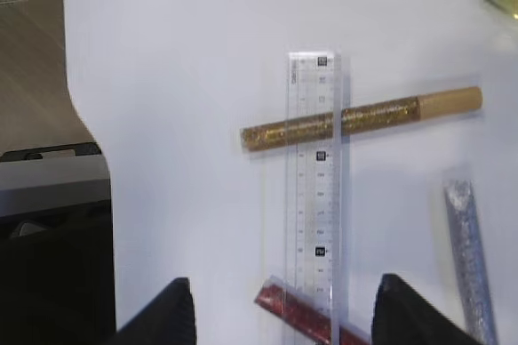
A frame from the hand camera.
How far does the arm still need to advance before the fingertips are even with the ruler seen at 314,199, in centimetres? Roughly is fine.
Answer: About 12 centimetres.
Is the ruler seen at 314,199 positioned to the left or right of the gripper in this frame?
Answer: Right.
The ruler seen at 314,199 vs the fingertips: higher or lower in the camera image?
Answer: Higher.
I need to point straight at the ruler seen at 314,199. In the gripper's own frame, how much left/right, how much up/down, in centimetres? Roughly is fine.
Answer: Right by 2 centimetres, then down by 3 centimetres.
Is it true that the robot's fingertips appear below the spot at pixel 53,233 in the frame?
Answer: Yes.
